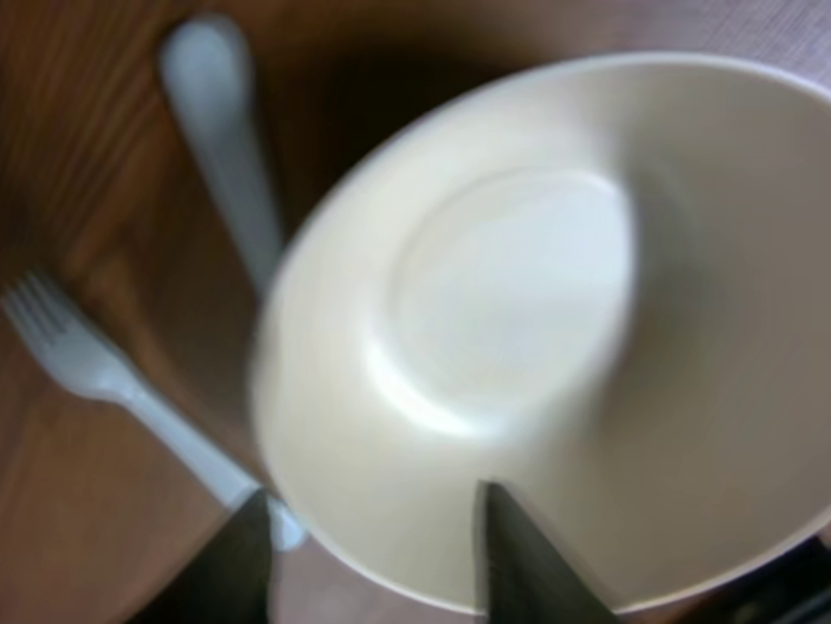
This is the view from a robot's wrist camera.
**If the arm must stay on the far side of the fork at x=77, y=354 from the handle at x=212, y=465, which side of the fork at x=77, y=354 should it be on, left or right?**
left

**A scanner reads this picture one horizontal line at a time, beginning with the top line. Which of the handle at x=212, y=465 or the fork at x=77, y=354 does it reach first?**
the fork

**Measuring in pixels up from the bottom edge of the photo, is the fork at x=77, y=354 at a lesser height than the handle at x=212, y=465?**
no

**When the handle at x=212, y=465 is spotted after the fork at x=77, y=354 during a straight side-to-side glance across the photo, toward which side, right or left, is the glance moving?**
right

